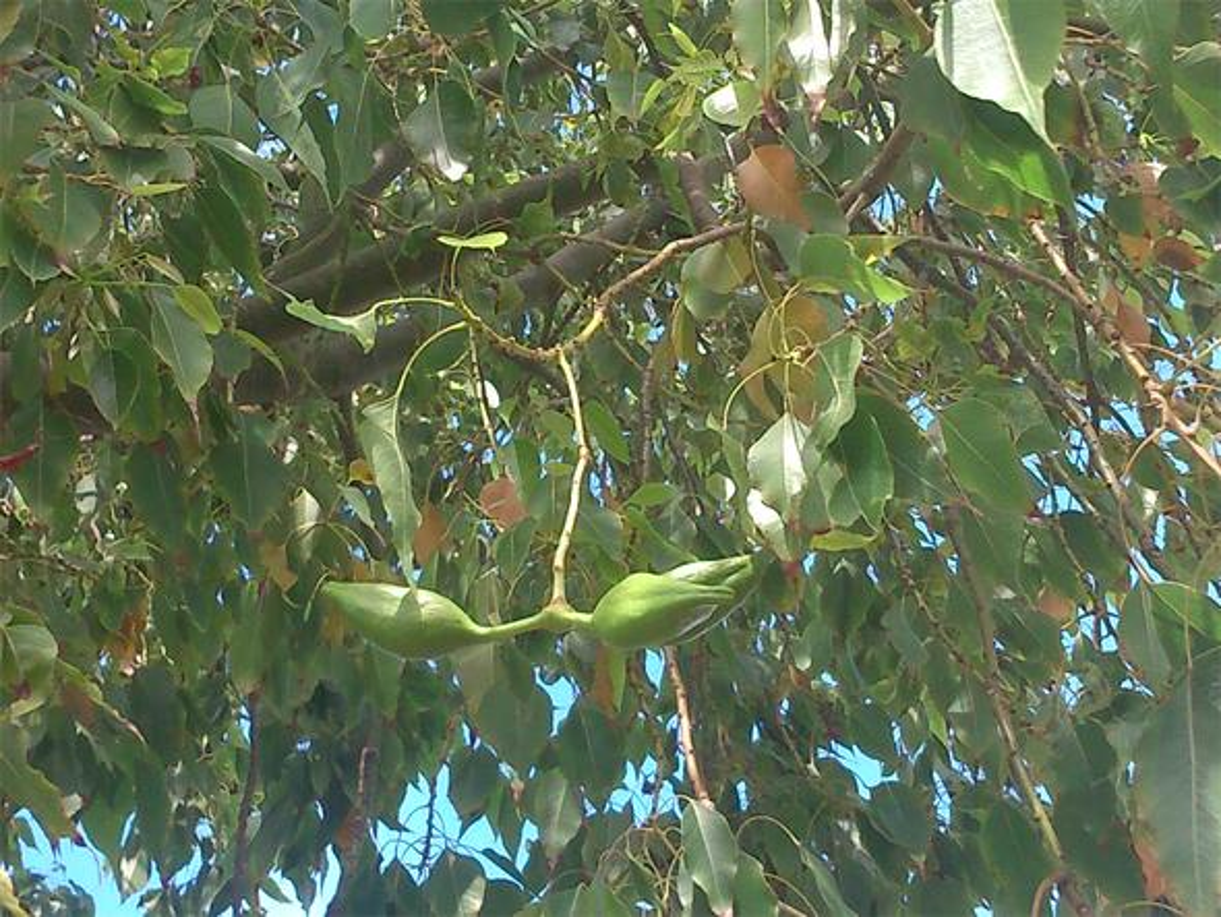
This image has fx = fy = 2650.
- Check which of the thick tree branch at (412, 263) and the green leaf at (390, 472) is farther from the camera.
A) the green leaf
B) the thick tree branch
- B)
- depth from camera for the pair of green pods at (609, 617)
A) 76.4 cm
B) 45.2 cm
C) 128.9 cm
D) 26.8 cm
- A)
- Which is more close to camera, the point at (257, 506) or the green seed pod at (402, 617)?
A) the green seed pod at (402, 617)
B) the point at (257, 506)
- A)
